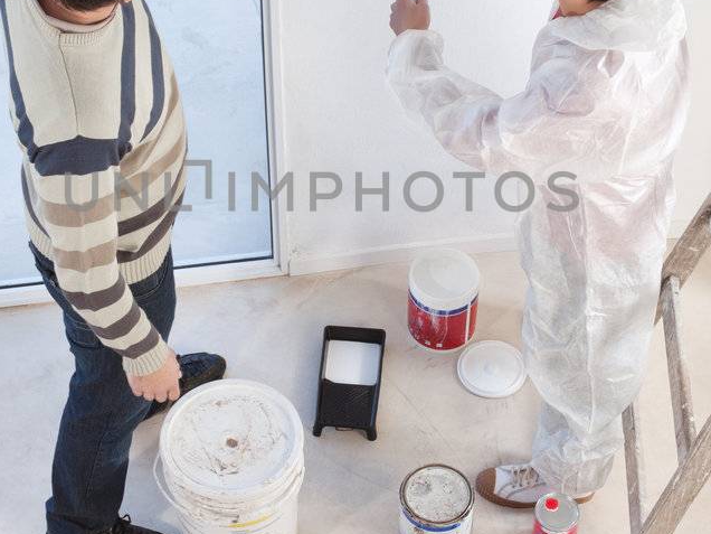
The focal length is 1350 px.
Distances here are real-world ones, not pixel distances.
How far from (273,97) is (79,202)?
1072 mm

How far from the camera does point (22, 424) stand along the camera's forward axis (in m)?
3.09

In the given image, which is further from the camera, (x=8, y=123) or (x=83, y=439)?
(x=8, y=123)

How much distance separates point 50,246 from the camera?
89.6 inches

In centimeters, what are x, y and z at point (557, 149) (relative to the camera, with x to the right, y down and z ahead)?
(33, -19, 224)

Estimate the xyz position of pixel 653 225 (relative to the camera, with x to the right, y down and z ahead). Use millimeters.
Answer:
(538, -76, 2461)

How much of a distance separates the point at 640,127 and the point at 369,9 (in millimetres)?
866

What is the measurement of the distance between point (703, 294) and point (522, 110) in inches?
57.1

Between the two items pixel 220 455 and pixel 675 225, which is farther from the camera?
pixel 675 225

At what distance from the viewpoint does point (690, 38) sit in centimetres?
318

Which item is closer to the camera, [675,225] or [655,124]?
[655,124]

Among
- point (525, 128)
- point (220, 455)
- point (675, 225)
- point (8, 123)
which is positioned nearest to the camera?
point (525, 128)

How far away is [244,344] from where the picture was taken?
10.7 ft

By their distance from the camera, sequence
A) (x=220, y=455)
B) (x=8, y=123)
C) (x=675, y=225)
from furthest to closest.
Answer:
(x=675, y=225) → (x=8, y=123) → (x=220, y=455)

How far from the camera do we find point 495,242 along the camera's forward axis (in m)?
3.54

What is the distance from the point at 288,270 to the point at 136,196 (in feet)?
3.74

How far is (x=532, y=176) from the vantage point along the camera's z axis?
239 centimetres

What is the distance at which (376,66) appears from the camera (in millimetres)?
3047

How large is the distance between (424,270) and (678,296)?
0.64m

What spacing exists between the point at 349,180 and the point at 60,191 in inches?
52.6

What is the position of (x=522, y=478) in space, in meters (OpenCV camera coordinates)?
(0.36, 0.45, 2.95)

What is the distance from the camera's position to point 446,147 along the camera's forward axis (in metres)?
2.31

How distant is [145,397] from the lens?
2460 mm
